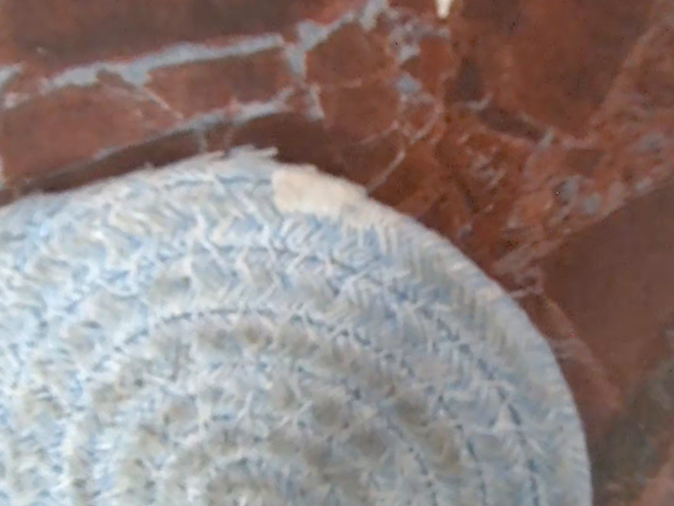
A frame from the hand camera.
Can you tell if the grey woven coaster located at <230, 384> is more than 20 centimeters away from the camera? (yes/no) no
Quick one: depth of the surface at <198, 460>? Tell me briefly. 9.2 centimeters from the camera.
Give me the range from the camera to the surface at <10, 38>. Tell me briefly. Depth: 8.4 centimeters.
